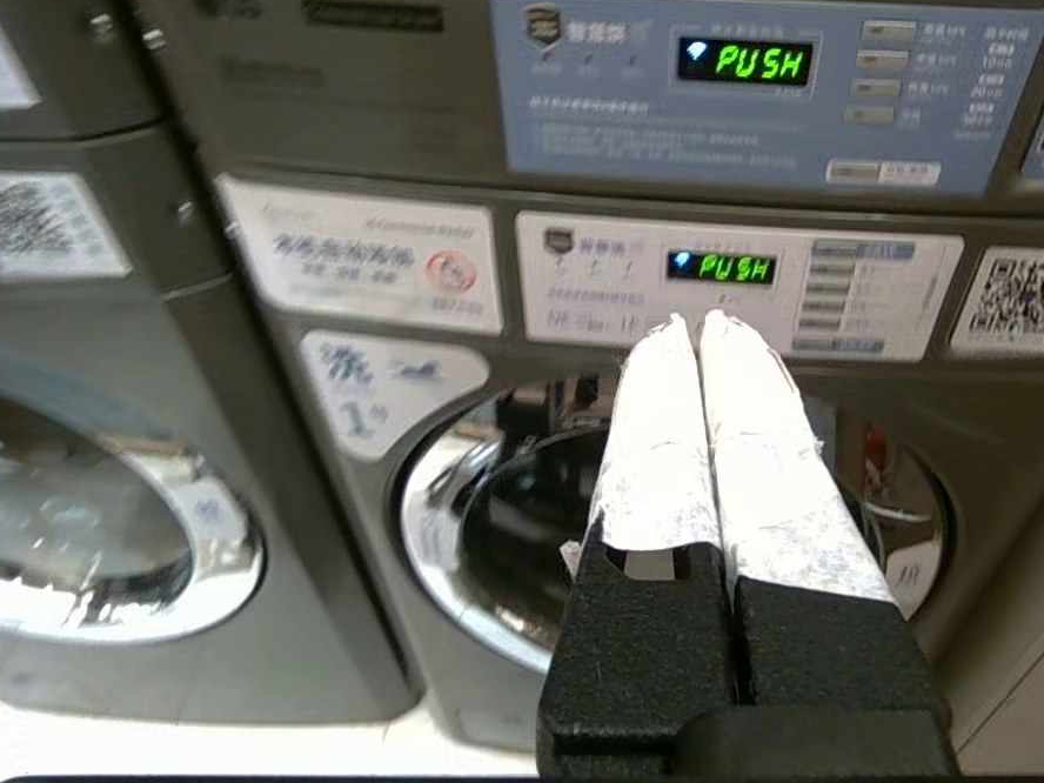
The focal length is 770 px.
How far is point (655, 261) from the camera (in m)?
0.495
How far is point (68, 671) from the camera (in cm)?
104.6
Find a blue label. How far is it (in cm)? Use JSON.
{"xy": [778, 94], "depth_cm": 41.1}
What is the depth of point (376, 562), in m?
0.851
